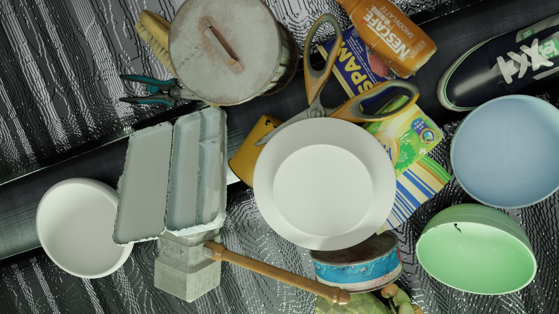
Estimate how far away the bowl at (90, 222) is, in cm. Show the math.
Opposite edges: (84, 178), (84, 278)
Actual span ≈ 17.5 cm
Apparent span = 278 - 178 = 100 px
Focal length ≈ 400 px
Distance = focal length × actual span / apparent span = 400 × 17.5 / 100 = 70.0 cm
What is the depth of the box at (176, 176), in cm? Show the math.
Opposite edges: (179, 117), (179, 236)
Actual span ≈ 18.3 cm
Apparent span = 236 - 117 = 119 px
Distance = focal length × actual span / apparent span = 400 × 18.3 / 119 = 61.5 cm
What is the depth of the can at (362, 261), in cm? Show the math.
Opposite edges: (315, 276), (399, 253)
Actual span ≈ 12.8 cm
Apparent span = √((399 - 315)² + (276 - 253)²) = 87 px
Distance = focal length × actual span / apparent span = 400 × 12.8 / 87 = 58.9 cm
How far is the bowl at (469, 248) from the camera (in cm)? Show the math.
Opposite edges: (415, 253), (534, 254)
Actual span ≈ 16.9 cm
Apparent span = √((534 - 415)² + (254 - 253)²) = 119 px
Distance = focal length × actual span / apparent span = 400 × 16.9 / 119 = 56.8 cm
